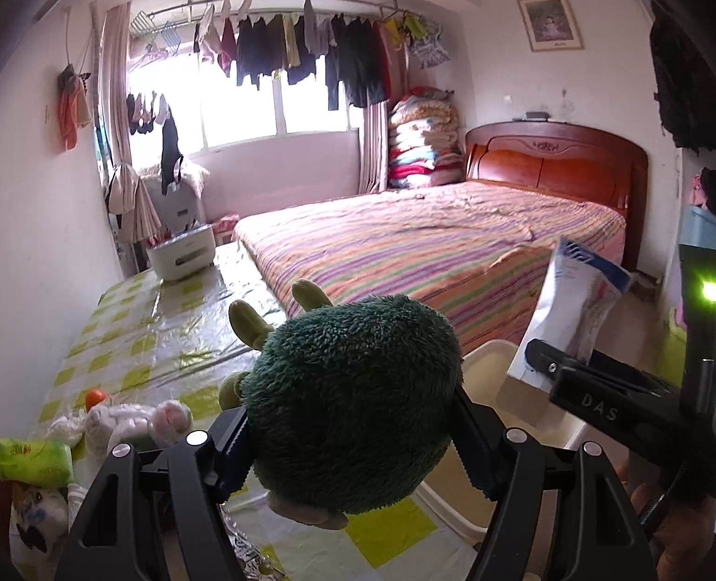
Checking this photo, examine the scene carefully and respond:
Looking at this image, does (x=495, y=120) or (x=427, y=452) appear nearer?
(x=427, y=452)

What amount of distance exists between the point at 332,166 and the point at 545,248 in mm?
2583

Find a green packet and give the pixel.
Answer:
[33,462]

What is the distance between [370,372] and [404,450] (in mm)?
32

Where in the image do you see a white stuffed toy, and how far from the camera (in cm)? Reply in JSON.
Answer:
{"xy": [139, 421], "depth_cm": 19.2}

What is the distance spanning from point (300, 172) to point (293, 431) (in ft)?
9.676

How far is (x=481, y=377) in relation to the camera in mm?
319

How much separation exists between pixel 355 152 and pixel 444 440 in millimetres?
3189

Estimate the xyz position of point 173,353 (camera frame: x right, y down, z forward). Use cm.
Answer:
(-29.7, 9.7, 38.0)

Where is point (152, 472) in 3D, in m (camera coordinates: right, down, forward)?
(-0.059, 0.051, 0.053)

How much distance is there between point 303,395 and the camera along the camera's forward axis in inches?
3.24

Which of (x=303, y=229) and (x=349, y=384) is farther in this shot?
(x=303, y=229)

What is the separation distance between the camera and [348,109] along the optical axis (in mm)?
2653

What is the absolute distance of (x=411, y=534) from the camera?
14.4 centimetres

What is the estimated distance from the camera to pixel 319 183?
2817 millimetres

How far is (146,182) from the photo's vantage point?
1.456m

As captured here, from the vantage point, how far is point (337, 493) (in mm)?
78

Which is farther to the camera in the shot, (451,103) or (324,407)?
(451,103)

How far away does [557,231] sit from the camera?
32.94 inches
